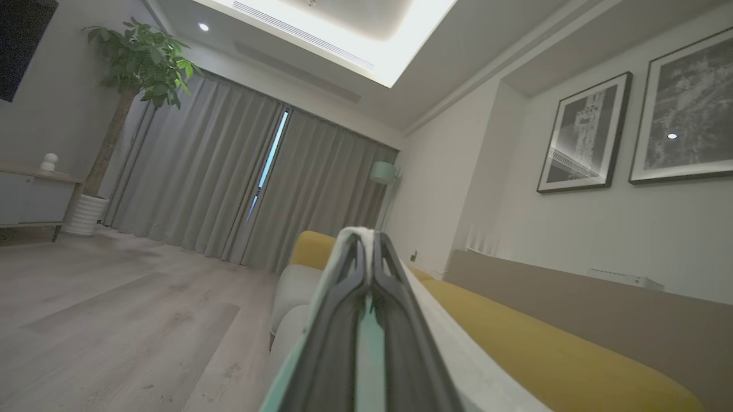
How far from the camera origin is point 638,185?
120.4cm

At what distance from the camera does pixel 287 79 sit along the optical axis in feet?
11.368

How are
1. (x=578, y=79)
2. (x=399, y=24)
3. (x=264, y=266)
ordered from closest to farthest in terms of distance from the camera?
1. (x=578, y=79)
2. (x=399, y=24)
3. (x=264, y=266)

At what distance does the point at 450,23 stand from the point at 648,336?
219.0 cm

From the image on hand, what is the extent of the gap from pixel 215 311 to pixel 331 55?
100.40 inches

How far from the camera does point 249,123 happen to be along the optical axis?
11.113 ft

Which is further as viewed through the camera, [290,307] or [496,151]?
[496,151]

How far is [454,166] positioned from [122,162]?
3492 millimetres

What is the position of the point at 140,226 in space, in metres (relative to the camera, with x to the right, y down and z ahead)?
(-2.519, 0.092, 3.051)

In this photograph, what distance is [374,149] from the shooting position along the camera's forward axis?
12.489 feet

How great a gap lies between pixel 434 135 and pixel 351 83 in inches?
44.95

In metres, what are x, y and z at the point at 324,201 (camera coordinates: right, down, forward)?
(-0.528, -0.212, 3.612)

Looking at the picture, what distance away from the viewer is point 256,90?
3.376 meters

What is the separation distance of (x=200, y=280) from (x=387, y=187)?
2.454 meters

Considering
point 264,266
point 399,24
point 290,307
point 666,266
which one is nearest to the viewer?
point 666,266

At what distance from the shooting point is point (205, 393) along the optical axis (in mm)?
1055

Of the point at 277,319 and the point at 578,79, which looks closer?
the point at 277,319

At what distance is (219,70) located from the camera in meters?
3.262

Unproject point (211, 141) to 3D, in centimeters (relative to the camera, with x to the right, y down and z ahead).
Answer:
(-182.1, -90.5, 327.1)

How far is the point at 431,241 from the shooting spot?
219.6 cm

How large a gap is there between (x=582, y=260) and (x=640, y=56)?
3.719ft

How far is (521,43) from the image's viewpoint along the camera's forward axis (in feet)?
6.283

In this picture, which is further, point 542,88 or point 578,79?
point 542,88
